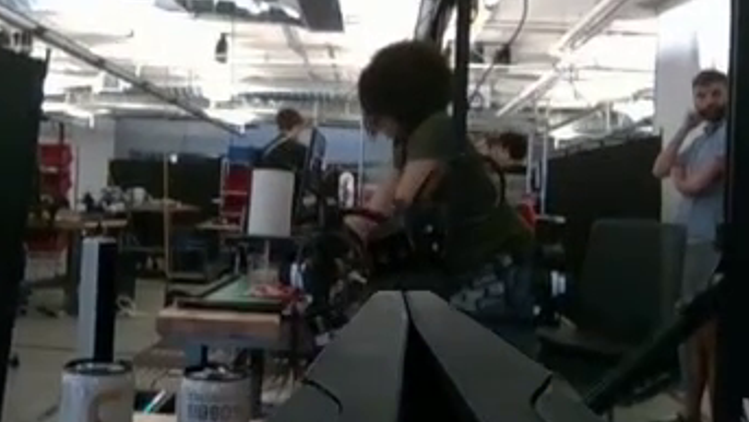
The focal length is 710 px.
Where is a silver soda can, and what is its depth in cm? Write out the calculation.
Pixel: (97, 381)
Endpoints: (59, 411), (133, 416)
Size in pixels = √((133 - 59)² + (416 - 411)²) = 74 px
Actual size ≈ 5.6 cm
Depth = focal length × actual size / size in pixels = 710 × 5.6 / 74 = 53.7 cm
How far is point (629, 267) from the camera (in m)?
3.157
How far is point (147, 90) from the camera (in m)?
5.397
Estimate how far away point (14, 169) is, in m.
3.205
